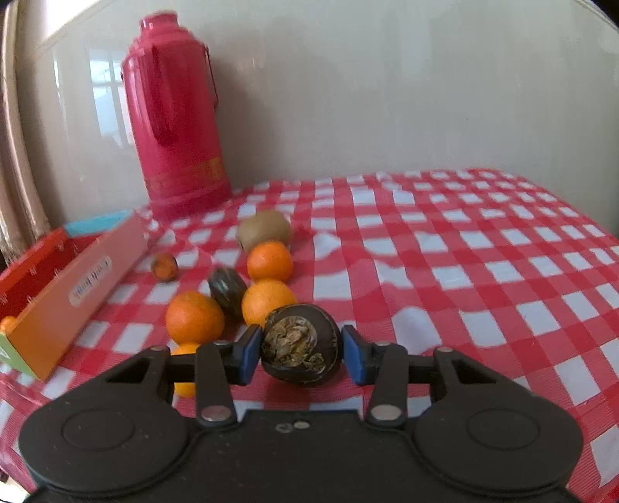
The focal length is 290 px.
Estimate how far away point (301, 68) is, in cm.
43.4
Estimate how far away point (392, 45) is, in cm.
39.7
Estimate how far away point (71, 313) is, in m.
0.205
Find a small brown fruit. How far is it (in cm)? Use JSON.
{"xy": [164, 267], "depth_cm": 26.5}
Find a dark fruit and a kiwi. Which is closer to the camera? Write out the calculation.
Dark fruit: at (301, 343), depth ≈ 12.1 cm
Kiwi: at (267, 226), depth ≈ 27.3 cm
Depths: 12.1 < 27.3
Closer: dark fruit
